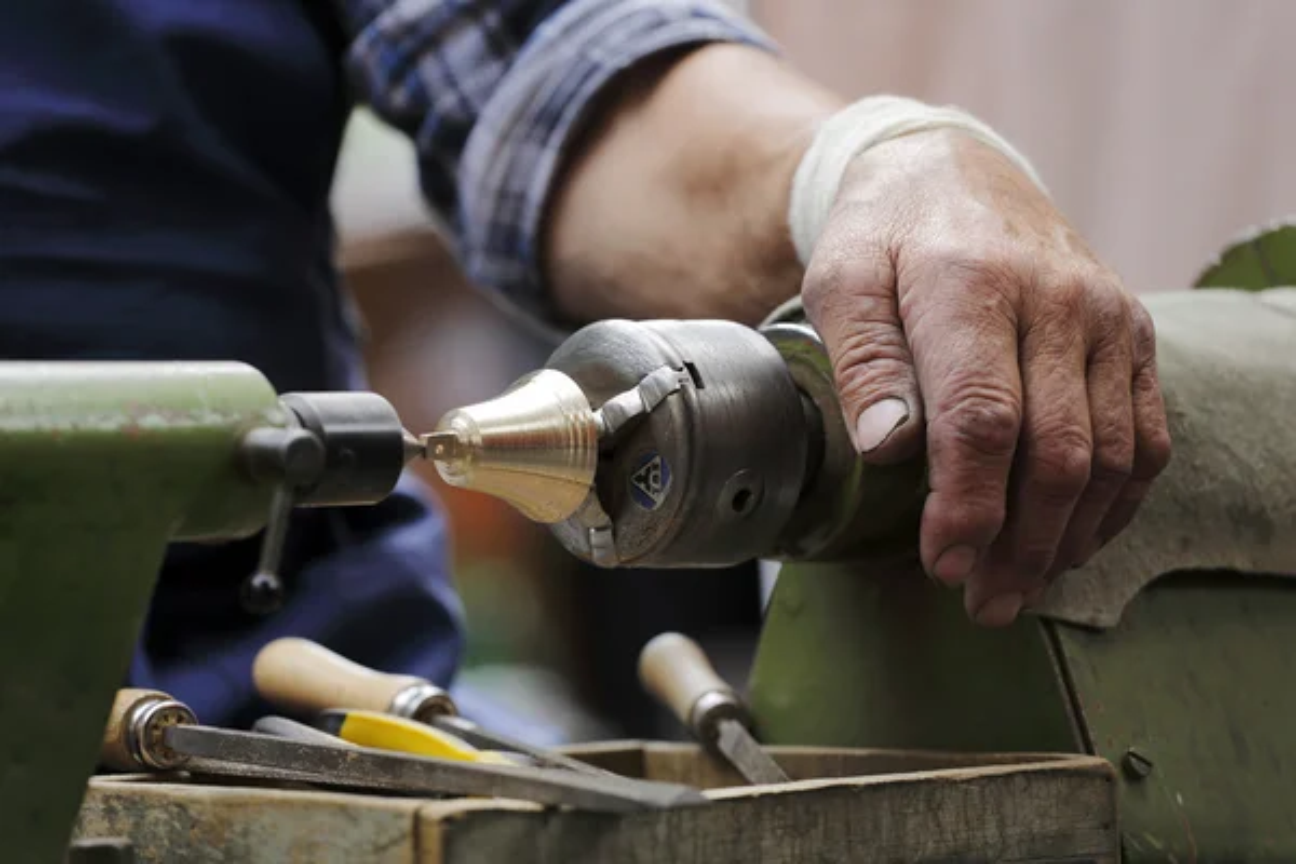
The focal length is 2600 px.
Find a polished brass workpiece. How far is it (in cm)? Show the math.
Pixel: (523, 446)
Opposite edges: (428, 448), (597, 446)
Size in pixels = √((597 - 428)² + (448 - 446)²) = 169 px
Real size ≈ 6.8 cm
Distance = focal length · real size / size in pixels = 2600 · 6.8 / 169 = 104.6 cm
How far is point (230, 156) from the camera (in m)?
1.546
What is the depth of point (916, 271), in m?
1.130
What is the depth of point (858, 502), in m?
1.137
